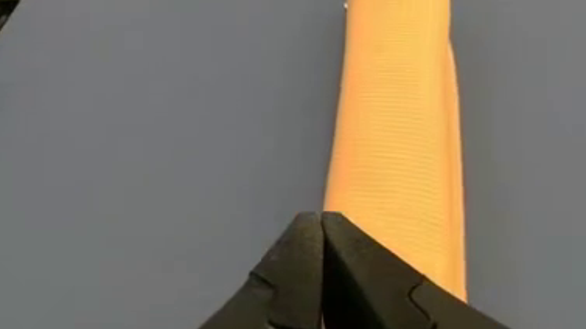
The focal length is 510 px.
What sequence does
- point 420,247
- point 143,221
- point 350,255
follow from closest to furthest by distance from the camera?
point 350,255 → point 420,247 → point 143,221

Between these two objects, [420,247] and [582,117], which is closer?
[420,247]

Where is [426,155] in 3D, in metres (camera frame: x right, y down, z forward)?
(0.069, -0.005, 0.264)

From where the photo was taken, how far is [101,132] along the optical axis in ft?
1.115

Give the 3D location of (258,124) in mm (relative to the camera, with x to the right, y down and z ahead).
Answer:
(-23, -27, 335)

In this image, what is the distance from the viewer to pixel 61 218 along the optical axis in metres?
0.301

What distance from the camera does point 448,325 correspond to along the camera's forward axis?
62 millimetres

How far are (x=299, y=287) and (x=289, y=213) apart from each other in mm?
222

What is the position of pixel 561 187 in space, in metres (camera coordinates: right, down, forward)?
(0.154, 0.013, 0.292)

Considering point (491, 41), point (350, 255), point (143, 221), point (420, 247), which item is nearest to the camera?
point (350, 255)

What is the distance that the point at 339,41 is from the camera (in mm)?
379

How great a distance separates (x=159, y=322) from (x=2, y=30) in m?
0.312

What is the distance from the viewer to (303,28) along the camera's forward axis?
0.391 meters

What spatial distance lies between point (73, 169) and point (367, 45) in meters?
0.205

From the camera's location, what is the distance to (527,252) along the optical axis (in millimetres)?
269

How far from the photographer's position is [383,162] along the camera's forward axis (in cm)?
25.9

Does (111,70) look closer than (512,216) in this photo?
No

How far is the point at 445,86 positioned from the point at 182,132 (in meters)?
0.171

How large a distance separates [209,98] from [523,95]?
0.212 m

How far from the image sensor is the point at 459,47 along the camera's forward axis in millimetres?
366

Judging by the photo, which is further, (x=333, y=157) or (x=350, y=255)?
(x=333, y=157)

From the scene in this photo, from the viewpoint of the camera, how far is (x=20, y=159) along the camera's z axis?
0.330 m
